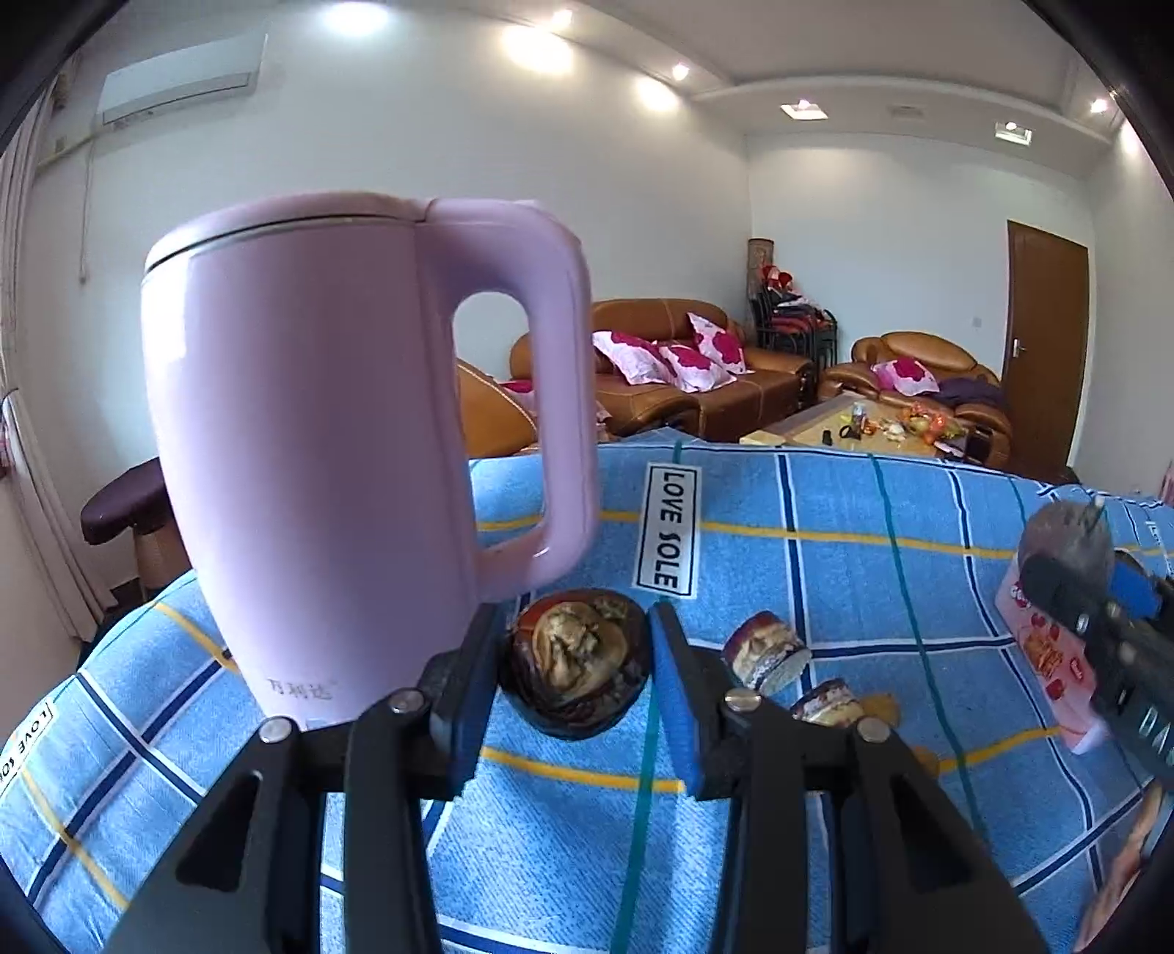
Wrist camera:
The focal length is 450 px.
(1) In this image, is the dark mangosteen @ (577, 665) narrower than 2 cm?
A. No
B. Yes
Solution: A
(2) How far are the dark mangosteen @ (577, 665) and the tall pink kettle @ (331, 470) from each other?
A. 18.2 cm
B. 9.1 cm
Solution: B
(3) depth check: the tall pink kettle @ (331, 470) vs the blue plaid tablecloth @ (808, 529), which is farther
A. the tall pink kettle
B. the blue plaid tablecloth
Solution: B
